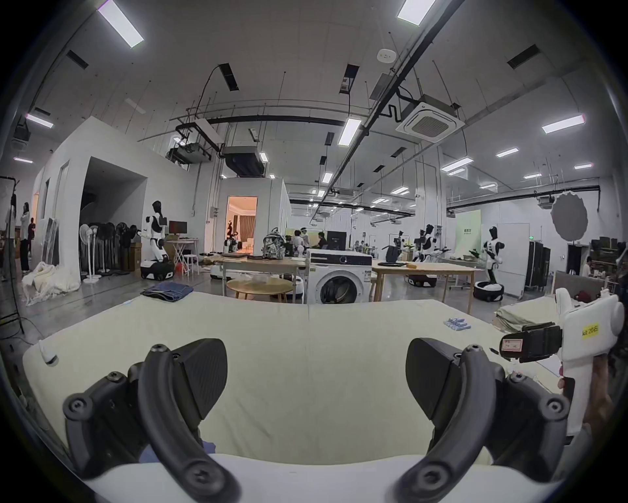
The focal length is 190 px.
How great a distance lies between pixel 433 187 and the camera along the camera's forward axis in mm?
6024

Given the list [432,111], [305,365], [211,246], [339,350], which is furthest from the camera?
[211,246]

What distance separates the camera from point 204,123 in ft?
9.923

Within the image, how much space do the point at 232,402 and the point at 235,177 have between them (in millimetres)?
7183

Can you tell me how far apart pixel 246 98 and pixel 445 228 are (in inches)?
329.69

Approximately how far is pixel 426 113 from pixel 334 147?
583.8 centimetres

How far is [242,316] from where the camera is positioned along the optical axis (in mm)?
833

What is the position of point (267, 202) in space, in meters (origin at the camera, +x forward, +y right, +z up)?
(6.380, -1.688, 1.780)

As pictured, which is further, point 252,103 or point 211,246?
point 211,246

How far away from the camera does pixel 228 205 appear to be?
622.6cm

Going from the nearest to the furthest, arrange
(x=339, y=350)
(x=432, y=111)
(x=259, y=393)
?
(x=259, y=393), (x=339, y=350), (x=432, y=111)

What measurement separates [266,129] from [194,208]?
4136mm

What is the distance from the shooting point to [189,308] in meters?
0.784

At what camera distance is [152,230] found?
8.996 feet

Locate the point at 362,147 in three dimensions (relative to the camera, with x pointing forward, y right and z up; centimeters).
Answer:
(734.1, 217.3, 466.0)

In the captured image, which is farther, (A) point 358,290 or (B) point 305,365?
(A) point 358,290

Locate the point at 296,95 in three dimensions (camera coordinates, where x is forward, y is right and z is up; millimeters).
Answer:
(4276, -522, 4689)

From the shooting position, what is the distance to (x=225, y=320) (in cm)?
75.8

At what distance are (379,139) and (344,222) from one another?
13.526ft

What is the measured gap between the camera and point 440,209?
6.040 m

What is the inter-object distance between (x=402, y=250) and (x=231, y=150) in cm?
684.9

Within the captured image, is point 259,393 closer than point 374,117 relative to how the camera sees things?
Yes

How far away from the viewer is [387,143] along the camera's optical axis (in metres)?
6.659
